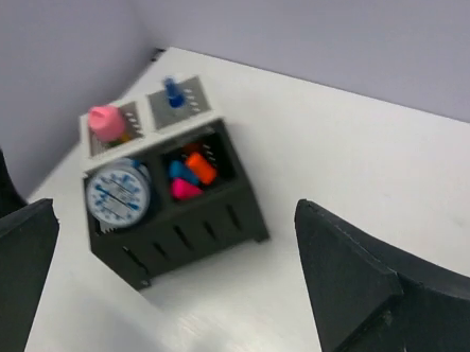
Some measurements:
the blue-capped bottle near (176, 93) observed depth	55 cm
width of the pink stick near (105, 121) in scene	4 cm
